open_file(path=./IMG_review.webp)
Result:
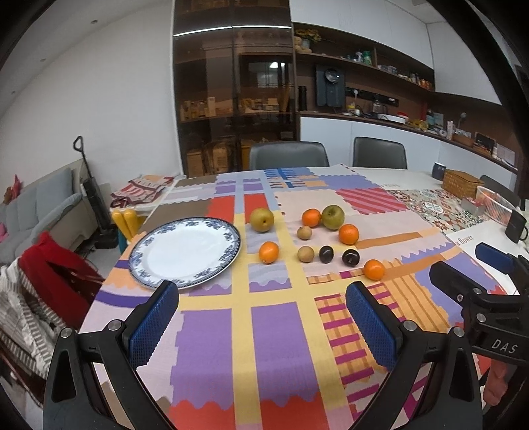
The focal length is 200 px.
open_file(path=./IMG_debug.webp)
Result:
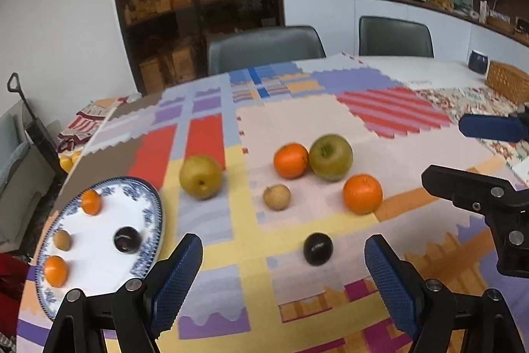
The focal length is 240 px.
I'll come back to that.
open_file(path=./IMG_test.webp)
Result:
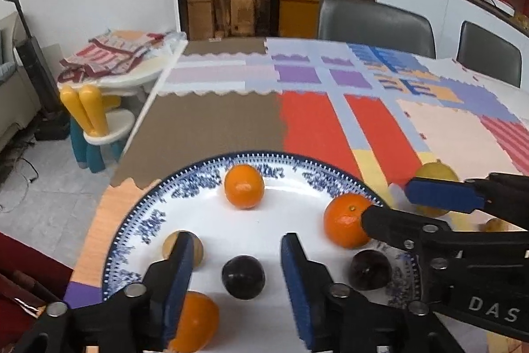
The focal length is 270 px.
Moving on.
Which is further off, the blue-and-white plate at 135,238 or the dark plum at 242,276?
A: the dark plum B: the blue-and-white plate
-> B
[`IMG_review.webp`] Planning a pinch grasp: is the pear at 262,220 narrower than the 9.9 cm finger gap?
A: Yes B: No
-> A
